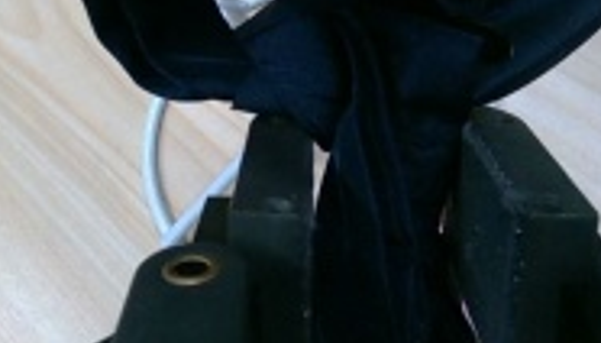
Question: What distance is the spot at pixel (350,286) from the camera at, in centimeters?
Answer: 9.4 cm

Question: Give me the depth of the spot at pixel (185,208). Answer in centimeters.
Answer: 24.9 cm

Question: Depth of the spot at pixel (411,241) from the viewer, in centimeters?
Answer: 9.2 cm

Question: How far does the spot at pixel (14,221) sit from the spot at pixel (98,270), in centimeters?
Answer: 4.3 cm

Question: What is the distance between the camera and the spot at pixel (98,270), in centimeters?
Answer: 26.5 cm

